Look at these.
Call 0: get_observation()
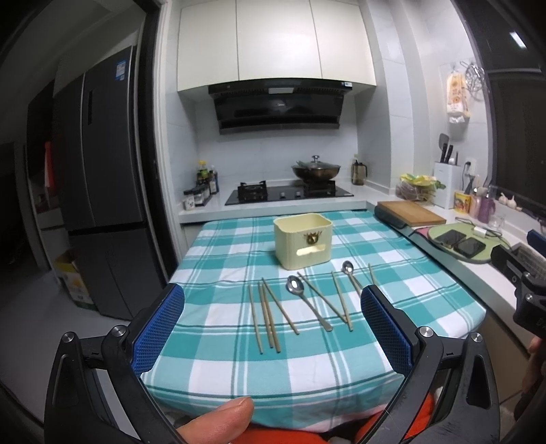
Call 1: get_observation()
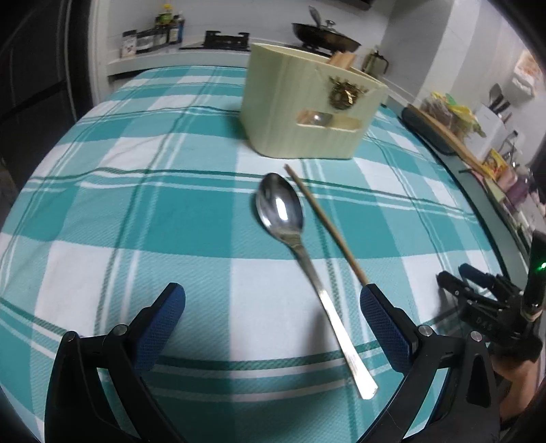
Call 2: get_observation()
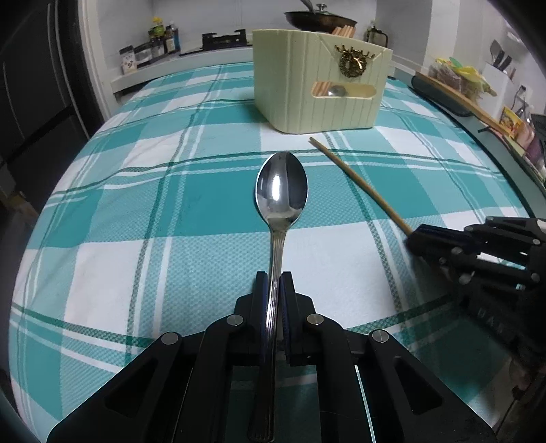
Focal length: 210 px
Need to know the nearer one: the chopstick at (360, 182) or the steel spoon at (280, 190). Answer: the steel spoon
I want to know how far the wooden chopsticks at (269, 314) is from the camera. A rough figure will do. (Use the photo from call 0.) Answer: about 45 centimetres
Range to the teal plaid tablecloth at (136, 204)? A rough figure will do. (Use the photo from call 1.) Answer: about 16 centimetres
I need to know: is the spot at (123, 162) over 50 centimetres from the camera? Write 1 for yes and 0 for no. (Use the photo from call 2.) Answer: 0
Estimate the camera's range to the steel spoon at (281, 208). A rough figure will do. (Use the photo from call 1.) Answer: about 17 centimetres
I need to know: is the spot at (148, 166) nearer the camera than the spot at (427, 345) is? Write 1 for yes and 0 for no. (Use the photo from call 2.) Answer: 0
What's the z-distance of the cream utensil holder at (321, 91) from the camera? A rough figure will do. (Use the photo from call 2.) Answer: about 19 centimetres
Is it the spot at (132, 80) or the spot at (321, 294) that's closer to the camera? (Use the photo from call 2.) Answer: the spot at (321, 294)
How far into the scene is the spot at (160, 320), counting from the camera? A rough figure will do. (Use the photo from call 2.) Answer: about 11 centimetres
